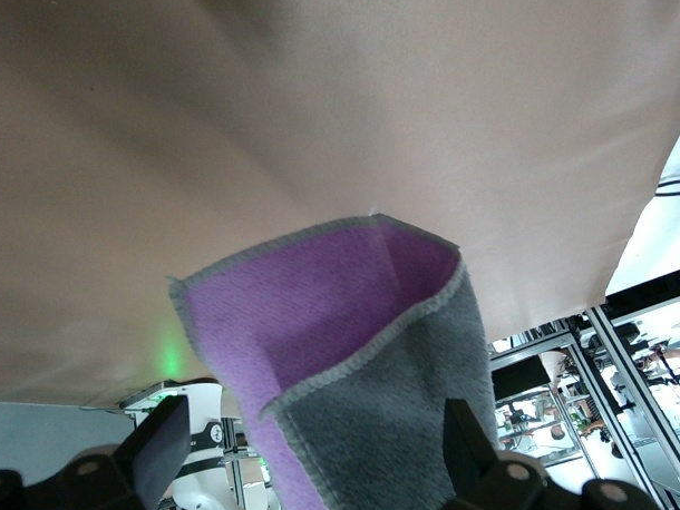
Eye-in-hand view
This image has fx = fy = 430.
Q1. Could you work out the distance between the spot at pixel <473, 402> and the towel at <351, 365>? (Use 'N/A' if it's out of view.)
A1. Approx. 5.6 cm

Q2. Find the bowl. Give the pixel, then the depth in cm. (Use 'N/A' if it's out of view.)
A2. N/A

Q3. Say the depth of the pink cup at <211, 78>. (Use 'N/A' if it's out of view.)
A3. N/A

